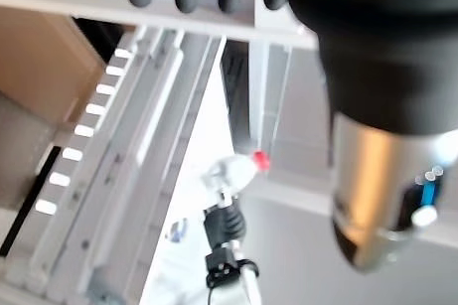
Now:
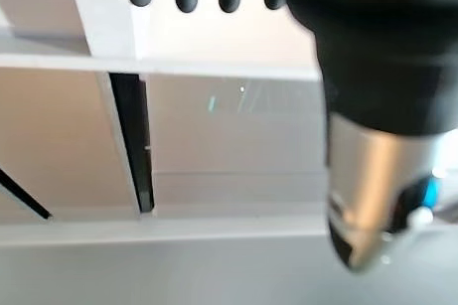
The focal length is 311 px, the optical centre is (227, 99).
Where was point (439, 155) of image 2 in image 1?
on the gripper
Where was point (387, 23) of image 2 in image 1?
on the gripper
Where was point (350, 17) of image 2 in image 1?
on the gripper
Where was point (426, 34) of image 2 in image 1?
on the gripper
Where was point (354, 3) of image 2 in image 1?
on the gripper
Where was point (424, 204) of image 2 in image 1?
on the gripper
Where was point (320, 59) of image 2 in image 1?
on the gripper
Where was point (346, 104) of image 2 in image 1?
on the gripper
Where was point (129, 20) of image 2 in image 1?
hidden
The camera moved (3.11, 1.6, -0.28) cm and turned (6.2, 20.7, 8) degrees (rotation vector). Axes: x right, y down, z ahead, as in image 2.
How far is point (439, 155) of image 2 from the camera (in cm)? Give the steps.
Same point in image 1: it moves with the camera, so can't triangulate
Estimated depth ≈ 7.2 cm
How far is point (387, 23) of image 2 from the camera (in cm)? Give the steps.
Same point in image 1: it moves with the camera, so can't triangulate
Estimated depth ≈ 5.8 cm
